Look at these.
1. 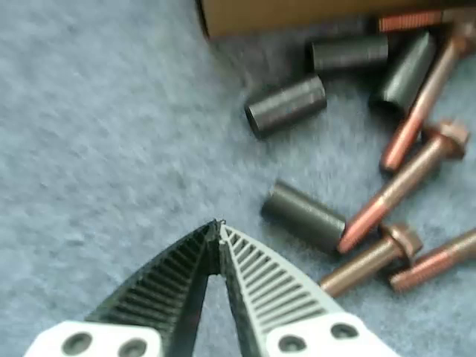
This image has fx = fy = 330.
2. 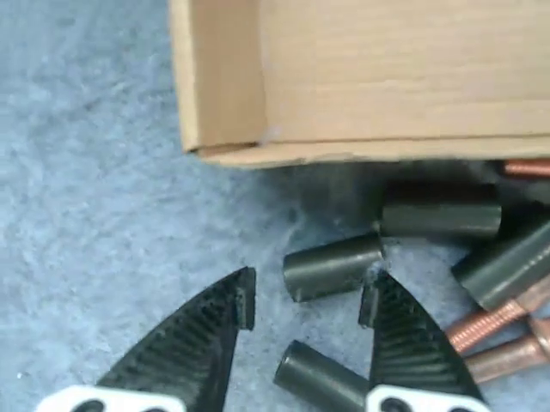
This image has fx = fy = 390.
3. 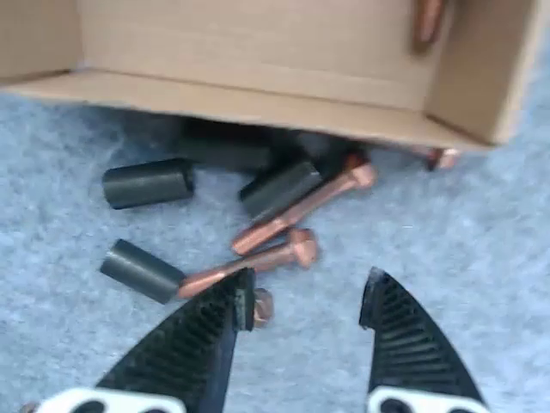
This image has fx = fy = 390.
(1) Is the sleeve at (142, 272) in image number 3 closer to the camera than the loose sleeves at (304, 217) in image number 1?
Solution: nope
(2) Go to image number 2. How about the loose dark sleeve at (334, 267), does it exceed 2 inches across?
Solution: nope
